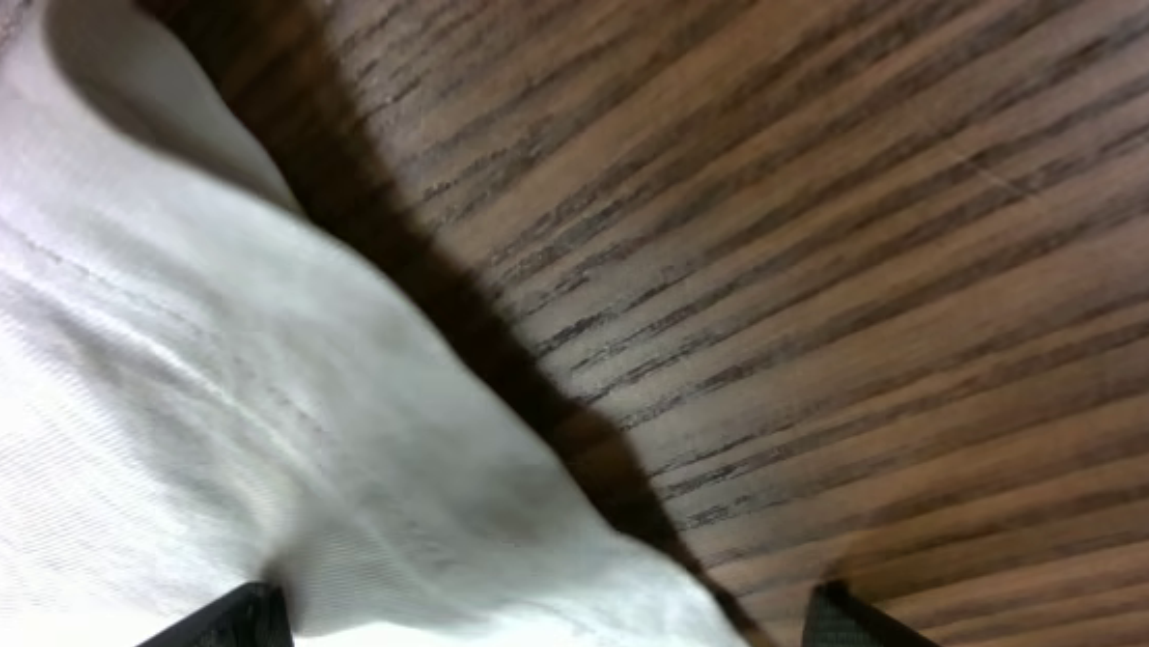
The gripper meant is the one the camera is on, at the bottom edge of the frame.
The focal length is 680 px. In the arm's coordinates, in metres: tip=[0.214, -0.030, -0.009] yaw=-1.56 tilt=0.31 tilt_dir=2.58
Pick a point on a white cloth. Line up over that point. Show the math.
White cloth: pixel (191, 417)
Where the gripper would land: (546, 618)
Offset right in the image ≈ -0.041 m
Offset up in the image ≈ 0.034 m
Image right, in the arm's axes = (cos(yaw), sin(yaw)) = (cos(-1.56), sin(-1.56)) = (0.011, -1.000)
Image up, in the arm's axes = (-sin(yaw), cos(yaw)) = (1.000, 0.011)
Move = offset right × image right + offset up × image up = -0.041 × (0.011, -1.000) + 0.034 × (1.000, 0.011) = (0.034, 0.041) m
New position = tip + move = (0.214, -0.030) + (0.034, 0.041) = (0.248, 0.011) m
Distance to move = √(0.034² + 0.041²) = 0.053 m
Lined up before the move (within 0.02 m)? 0.053 ≥ 0.02, so no
